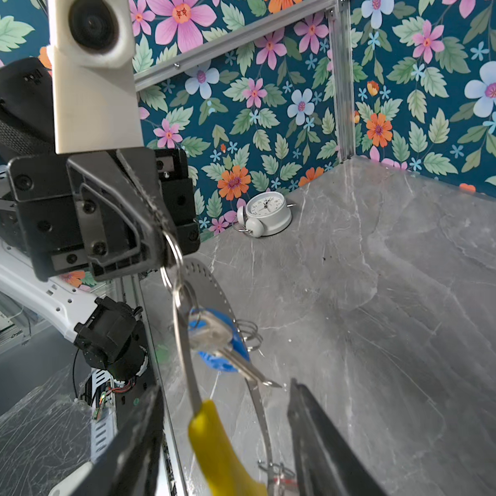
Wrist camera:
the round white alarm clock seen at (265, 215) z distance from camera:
26.6 inches
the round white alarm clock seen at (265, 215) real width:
4.9 inches
